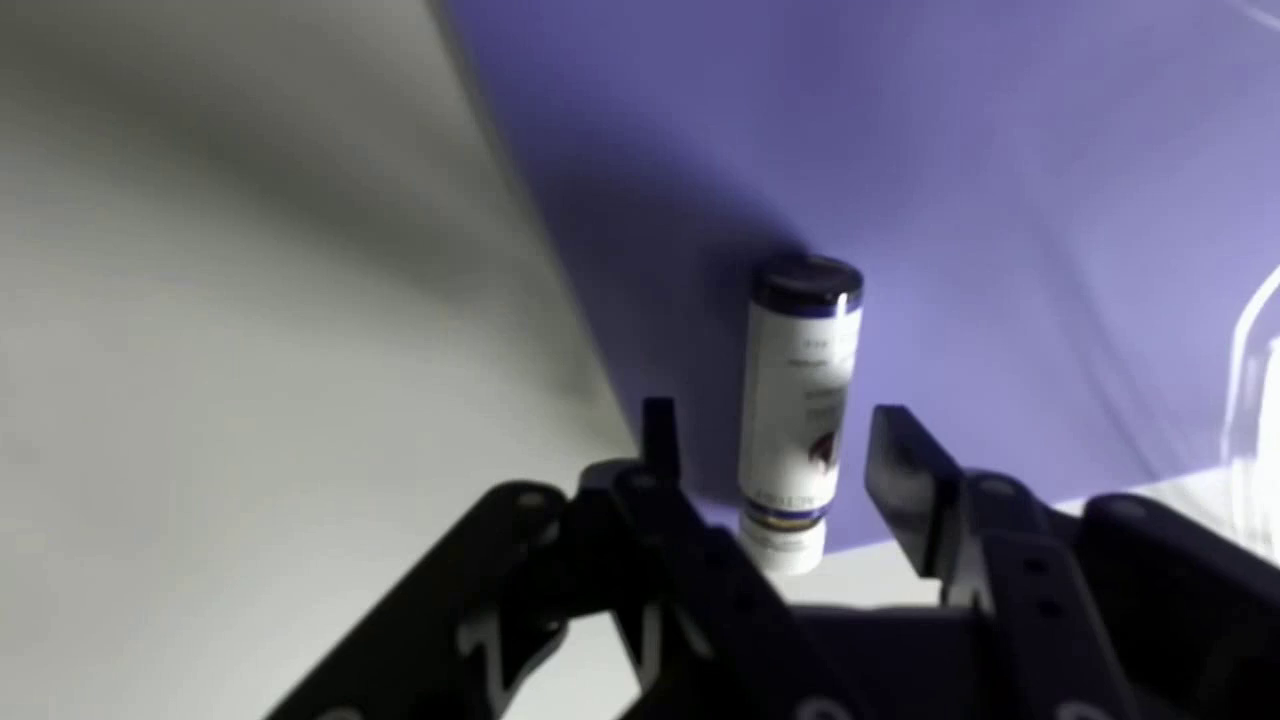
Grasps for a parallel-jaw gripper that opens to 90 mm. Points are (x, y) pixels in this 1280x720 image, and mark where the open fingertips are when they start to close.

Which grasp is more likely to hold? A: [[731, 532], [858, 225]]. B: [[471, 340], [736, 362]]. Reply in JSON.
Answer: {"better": "A", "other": "finger_hits_object"}

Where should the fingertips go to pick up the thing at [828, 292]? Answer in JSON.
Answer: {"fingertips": [[697, 397], [880, 402]]}

